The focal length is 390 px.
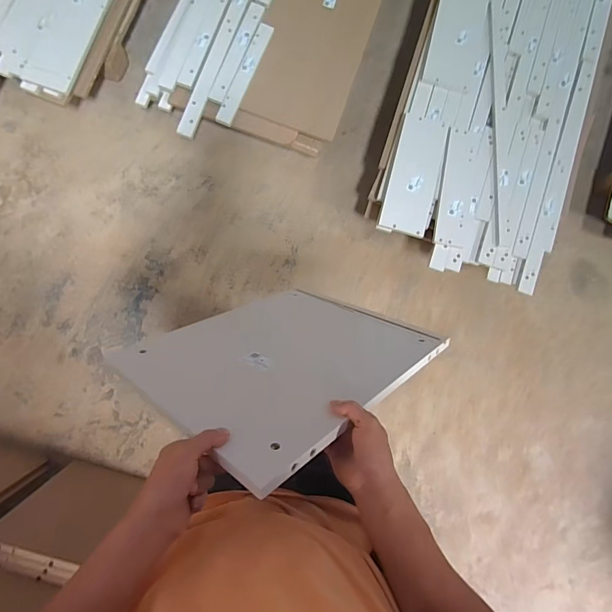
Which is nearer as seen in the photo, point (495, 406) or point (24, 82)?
point (24, 82)

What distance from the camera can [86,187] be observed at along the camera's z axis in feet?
4.663

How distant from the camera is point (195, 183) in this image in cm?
145.7

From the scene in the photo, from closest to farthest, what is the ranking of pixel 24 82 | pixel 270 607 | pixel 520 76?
1. pixel 270 607
2. pixel 24 82
3. pixel 520 76

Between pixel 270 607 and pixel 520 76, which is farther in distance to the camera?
pixel 520 76

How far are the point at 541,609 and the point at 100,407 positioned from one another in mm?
1694

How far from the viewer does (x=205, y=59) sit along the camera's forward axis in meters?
1.281

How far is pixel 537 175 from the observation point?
1353 mm

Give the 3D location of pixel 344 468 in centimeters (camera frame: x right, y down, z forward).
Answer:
(5.0, 20.9, 51.1)

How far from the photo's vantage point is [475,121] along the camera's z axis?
134.8 cm

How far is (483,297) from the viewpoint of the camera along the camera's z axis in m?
1.502

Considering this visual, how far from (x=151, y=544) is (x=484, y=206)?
131.8 centimetres

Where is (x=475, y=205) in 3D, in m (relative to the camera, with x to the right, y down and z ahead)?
(0.571, -0.339, 1.315)

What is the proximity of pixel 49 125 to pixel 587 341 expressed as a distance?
2.192 meters

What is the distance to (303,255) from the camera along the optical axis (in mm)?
1473

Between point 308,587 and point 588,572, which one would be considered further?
point 588,572

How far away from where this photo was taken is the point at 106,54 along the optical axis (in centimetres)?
132.4

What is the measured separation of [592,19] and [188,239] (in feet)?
5.611

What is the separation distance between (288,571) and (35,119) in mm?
1686

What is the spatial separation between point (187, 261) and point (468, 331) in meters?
1.082

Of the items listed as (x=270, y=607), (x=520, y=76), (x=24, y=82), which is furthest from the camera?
(x=520, y=76)

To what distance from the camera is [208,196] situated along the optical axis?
4.786 feet

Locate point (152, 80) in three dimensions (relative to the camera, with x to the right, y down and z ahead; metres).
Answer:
(-0.511, -0.753, 1.294)
